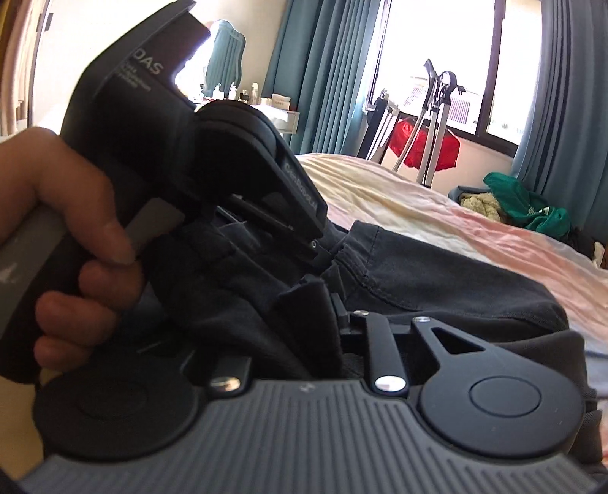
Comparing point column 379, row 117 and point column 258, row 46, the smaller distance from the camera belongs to point column 379, row 117.
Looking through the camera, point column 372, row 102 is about 7 ft away.
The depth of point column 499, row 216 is 4 ft.
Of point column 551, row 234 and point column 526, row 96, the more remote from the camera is point column 526, row 96.
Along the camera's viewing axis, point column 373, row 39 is 5 ft out.
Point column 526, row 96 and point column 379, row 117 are 4 ft apart.
